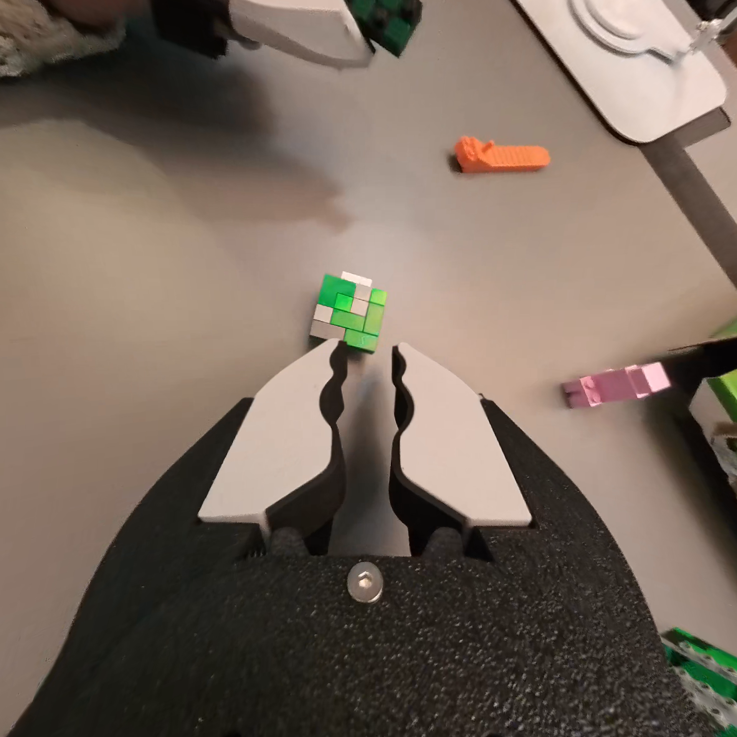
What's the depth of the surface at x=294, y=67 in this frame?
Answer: Somewhere near 19.3cm.
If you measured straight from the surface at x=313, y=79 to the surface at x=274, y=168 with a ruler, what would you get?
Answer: It's about 7.3cm.
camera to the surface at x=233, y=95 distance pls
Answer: 18.0cm from the camera.
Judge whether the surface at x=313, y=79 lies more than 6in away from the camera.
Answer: yes
